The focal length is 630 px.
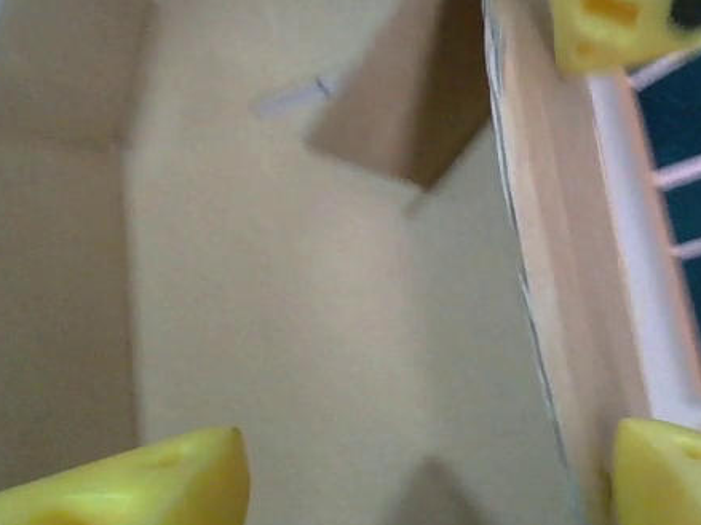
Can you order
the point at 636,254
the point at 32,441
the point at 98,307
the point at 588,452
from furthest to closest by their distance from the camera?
the point at 636,254 → the point at 98,307 → the point at 32,441 → the point at 588,452

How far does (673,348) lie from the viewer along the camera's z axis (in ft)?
1.51

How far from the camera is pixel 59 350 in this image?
0.615 ft

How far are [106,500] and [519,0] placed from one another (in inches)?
3.89

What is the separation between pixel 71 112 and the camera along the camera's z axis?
0.659ft

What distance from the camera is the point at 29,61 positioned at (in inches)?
7.56

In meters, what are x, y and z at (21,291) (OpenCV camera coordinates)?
(-0.089, 0.008, 0.181)

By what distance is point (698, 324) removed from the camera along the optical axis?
0.45m

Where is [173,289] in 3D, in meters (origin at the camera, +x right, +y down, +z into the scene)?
(-0.057, 0.008, 0.212)

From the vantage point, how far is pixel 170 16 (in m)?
0.22

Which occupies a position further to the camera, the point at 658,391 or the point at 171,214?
the point at 658,391

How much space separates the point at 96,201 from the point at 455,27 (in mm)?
130

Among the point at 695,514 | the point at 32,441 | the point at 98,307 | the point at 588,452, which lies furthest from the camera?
the point at 98,307

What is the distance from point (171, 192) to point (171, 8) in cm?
6.6

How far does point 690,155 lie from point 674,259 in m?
0.08

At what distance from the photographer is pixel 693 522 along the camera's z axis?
0.215ft

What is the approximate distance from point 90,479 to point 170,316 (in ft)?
0.45

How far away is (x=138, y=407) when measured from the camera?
0.671ft

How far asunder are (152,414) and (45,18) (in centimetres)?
12.7

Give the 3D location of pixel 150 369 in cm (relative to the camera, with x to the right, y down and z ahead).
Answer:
(-6.3, 3.3, 20.8)

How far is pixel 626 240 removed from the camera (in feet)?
1.48

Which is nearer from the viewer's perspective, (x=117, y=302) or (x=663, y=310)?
(x=117, y=302)

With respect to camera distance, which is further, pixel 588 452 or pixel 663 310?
pixel 663 310
